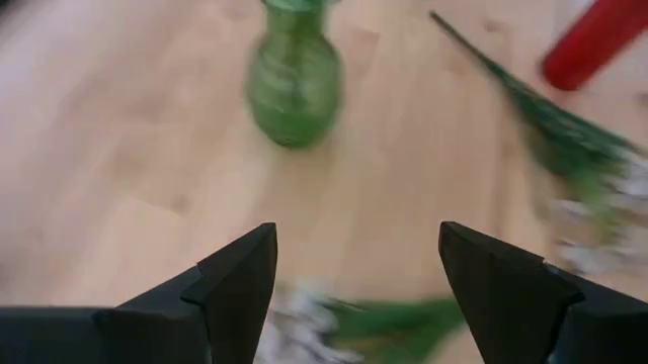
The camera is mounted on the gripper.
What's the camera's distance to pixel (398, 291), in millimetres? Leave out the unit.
239
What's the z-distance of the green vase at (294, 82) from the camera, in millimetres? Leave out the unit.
215
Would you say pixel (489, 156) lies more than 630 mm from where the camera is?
no
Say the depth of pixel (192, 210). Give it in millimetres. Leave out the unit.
250
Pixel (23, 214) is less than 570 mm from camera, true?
yes
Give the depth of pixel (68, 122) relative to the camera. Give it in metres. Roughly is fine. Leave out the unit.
0.27
